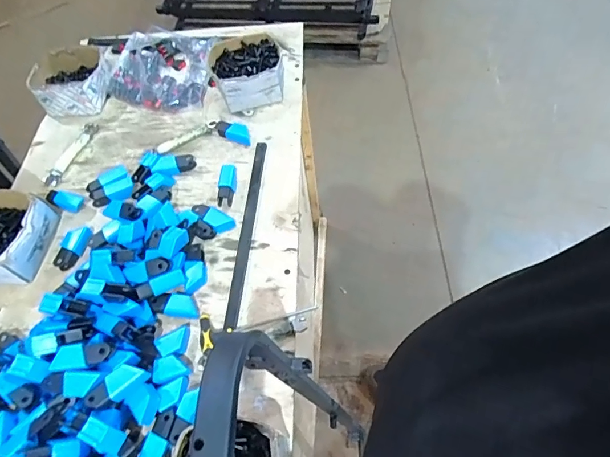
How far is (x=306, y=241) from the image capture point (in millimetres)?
1442

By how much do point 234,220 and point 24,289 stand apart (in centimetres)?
39.6

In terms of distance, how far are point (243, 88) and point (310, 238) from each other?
0.674 metres

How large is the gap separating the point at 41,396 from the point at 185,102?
2.151 ft

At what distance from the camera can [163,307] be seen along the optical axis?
0.684 m

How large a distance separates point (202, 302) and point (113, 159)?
423mm

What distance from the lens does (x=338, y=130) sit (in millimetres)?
1939

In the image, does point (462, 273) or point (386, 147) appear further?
point (386, 147)

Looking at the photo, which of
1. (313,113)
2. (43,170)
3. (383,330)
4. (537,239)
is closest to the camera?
(43,170)

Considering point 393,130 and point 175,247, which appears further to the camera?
point 393,130

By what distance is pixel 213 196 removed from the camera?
0.822 metres

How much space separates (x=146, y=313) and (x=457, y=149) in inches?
60.98

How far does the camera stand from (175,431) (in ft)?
1.912

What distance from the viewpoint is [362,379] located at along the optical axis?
1.296m

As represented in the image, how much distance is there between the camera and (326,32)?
2.133 meters

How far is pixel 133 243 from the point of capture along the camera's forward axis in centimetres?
73.4

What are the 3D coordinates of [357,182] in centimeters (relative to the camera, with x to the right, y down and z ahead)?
(22.5, -20.0, 179.3)

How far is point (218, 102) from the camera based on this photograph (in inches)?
37.84

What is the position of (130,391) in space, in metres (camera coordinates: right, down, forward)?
(-0.242, 0.225, 0.576)

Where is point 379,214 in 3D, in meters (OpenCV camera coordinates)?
(0.286, -0.054, 1.599)

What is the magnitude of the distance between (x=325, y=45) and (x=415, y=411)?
7.146 feet

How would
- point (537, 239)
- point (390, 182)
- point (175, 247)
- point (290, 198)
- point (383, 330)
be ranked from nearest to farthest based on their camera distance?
point (175, 247), point (290, 198), point (383, 330), point (537, 239), point (390, 182)

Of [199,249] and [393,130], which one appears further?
[393,130]
